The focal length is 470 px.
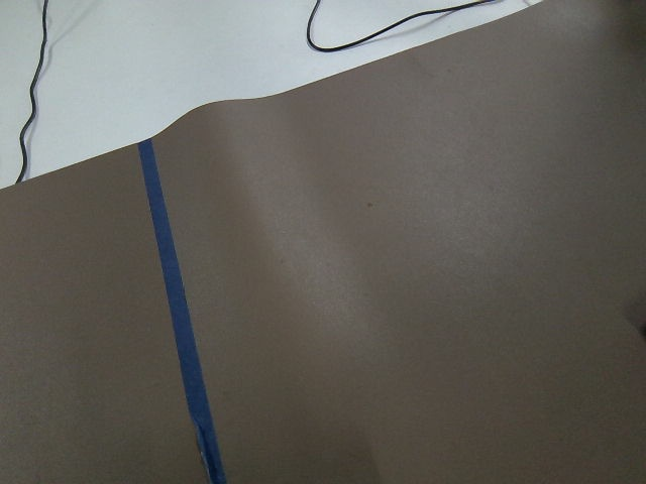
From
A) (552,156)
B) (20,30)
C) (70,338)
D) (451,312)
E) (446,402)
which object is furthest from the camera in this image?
(20,30)

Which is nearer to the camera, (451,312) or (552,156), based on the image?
(451,312)

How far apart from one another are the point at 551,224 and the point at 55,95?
540 mm

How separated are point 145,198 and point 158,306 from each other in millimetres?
80

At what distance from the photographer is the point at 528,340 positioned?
0.734ft

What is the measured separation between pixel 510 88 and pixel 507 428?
0.217 m

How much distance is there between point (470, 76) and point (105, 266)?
0.267 metres

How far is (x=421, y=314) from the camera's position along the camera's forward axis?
0.782 ft

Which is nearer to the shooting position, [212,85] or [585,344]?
[585,344]

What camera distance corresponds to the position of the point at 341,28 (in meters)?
0.538

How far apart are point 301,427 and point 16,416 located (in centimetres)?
14.7

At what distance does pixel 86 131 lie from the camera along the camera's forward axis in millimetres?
500

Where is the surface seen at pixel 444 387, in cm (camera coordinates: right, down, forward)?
(5.6, 6.6, 21.8)

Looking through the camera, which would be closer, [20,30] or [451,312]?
[451,312]

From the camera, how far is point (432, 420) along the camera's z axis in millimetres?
211

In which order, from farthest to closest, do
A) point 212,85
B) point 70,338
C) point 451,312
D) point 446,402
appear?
point 212,85, point 70,338, point 451,312, point 446,402

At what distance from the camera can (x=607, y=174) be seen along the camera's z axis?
26.6 centimetres

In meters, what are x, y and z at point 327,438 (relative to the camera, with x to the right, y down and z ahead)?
(0.002, 0.088, 0.213)

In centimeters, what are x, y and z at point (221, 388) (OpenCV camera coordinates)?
(-5.0, 7.1, 23.1)

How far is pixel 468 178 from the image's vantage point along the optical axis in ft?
0.911

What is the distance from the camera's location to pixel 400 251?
0.259m

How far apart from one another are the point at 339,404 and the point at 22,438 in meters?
0.158

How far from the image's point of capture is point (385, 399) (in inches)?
8.62
